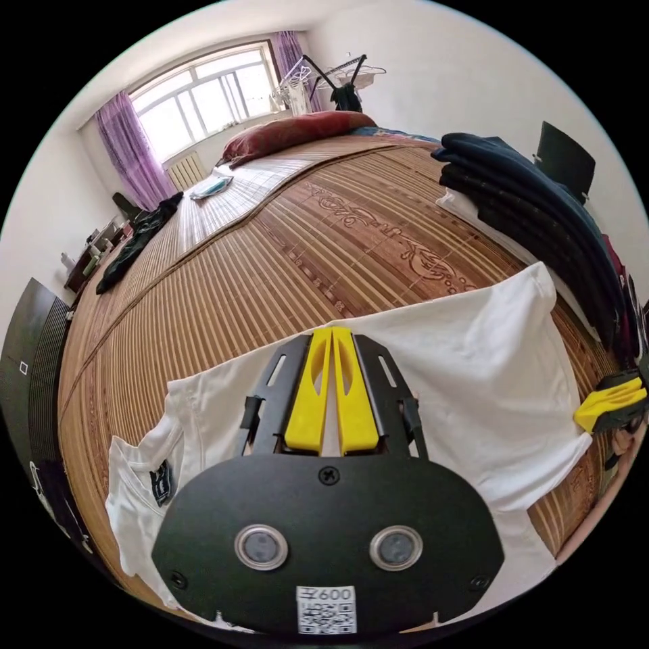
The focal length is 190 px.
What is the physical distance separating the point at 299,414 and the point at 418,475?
0.050 meters

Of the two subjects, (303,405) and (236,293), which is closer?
(303,405)

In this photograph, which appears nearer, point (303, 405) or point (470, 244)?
point (303, 405)

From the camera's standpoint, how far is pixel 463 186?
194 mm

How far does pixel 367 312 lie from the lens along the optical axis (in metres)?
0.213

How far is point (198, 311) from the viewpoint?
0.865 ft

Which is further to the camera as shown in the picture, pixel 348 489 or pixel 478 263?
pixel 478 263

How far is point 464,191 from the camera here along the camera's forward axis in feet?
0.648

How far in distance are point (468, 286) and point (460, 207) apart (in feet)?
0.517

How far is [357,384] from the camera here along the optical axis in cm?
8.7

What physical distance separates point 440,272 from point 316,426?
22.5 centimetres

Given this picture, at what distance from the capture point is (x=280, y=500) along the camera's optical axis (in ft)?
0.129

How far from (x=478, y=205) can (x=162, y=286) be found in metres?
0.631

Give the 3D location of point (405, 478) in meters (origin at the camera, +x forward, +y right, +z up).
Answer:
(0.044, 0.023, -0.044)

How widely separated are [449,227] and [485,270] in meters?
0.090

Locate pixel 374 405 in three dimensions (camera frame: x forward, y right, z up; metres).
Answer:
(0.076, 0.020, -0.031)

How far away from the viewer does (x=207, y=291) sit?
0.280m

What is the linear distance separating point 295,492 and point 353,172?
1.673 feet

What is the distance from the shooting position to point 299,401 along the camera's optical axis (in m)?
0.079

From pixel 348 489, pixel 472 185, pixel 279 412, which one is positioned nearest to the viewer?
pixel 348 489

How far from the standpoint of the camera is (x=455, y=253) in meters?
0.212

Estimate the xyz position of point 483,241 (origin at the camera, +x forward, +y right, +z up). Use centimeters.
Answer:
(21.5, 23.8, 13.8)

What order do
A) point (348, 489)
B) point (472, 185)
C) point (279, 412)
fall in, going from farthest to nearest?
point (472, 185), point (279, 412), point (348, 489)
